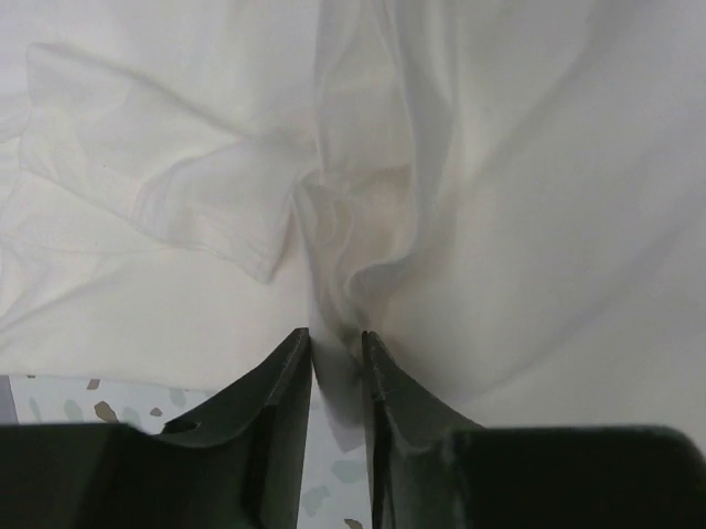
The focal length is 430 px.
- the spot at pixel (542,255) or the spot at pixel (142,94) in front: The spot at pixel (542,255).
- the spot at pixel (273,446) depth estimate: 8.4 cm.
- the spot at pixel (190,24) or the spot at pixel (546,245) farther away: The spot at pixel (190,24).
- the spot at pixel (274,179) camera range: 17.9 cm.
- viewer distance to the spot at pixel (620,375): 15.6 cm.
